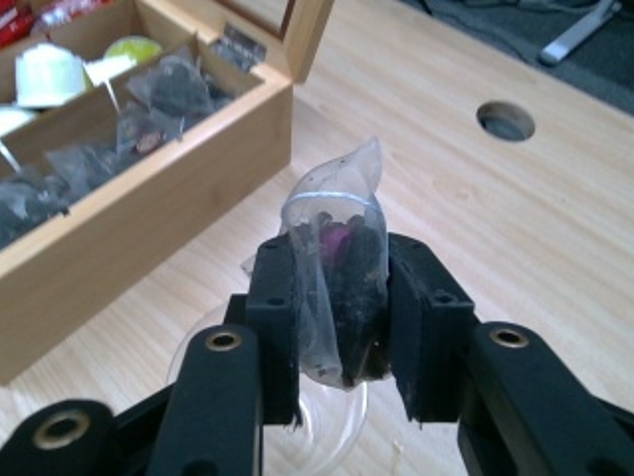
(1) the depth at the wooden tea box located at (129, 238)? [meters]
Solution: approx. 0.236 meters
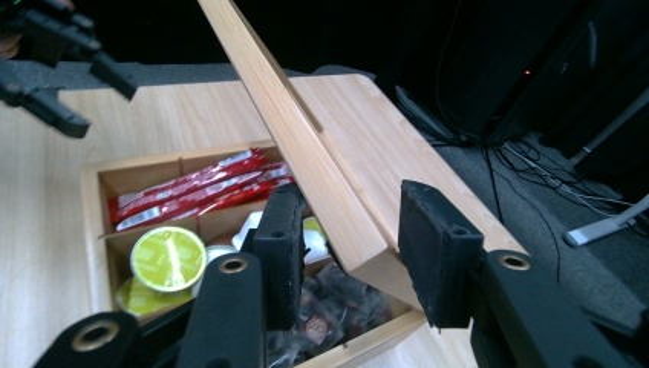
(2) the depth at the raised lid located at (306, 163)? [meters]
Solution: approx. 0.101 meters
